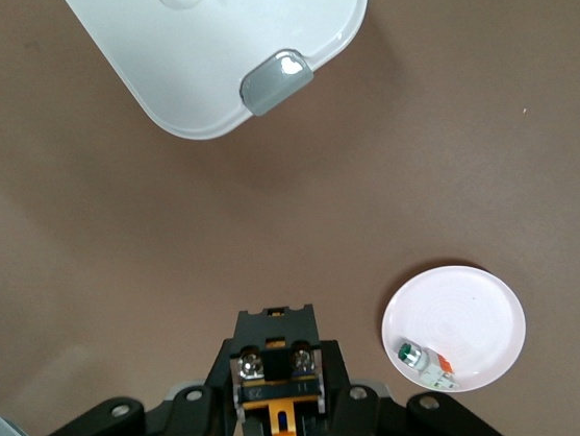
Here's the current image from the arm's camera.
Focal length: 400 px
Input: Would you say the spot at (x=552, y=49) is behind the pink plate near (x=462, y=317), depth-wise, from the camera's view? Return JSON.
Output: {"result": false}
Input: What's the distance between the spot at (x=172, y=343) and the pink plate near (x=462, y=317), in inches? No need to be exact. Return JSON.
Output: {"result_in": 17}
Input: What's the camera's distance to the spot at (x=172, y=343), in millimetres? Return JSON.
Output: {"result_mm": 617}
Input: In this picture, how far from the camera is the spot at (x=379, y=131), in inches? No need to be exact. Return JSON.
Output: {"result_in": 20}
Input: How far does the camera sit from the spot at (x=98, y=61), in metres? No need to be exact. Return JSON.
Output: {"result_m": 0.53}
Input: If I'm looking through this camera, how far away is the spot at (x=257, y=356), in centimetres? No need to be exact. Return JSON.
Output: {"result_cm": 12}
